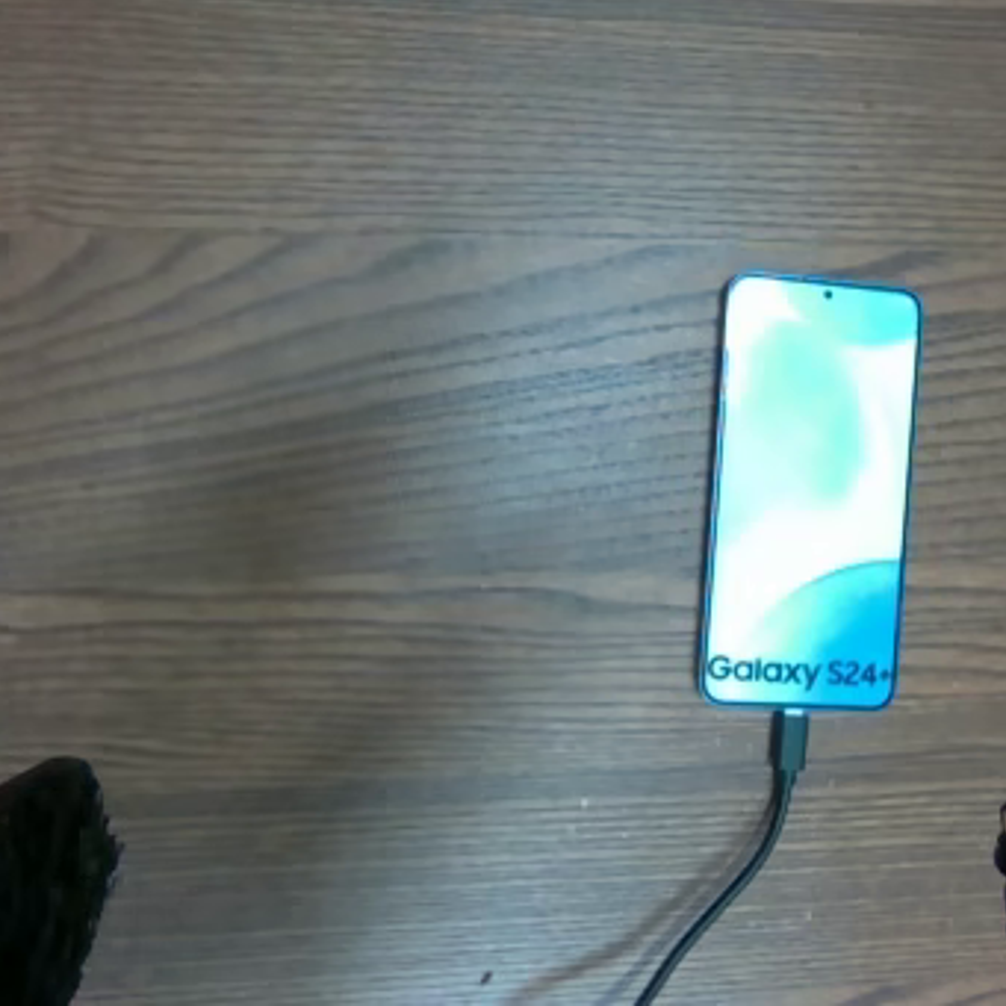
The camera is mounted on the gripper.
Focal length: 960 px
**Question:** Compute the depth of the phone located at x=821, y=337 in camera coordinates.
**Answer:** About 35.2cm.

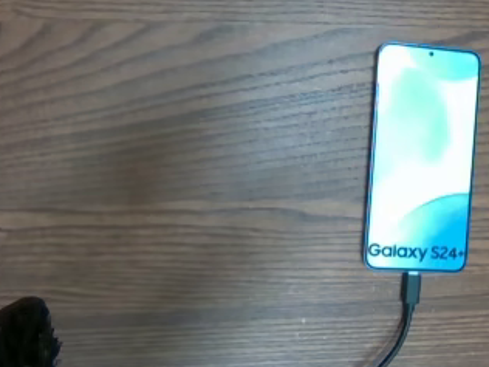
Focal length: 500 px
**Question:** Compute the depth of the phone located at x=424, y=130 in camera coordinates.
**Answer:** About 35.3cm.

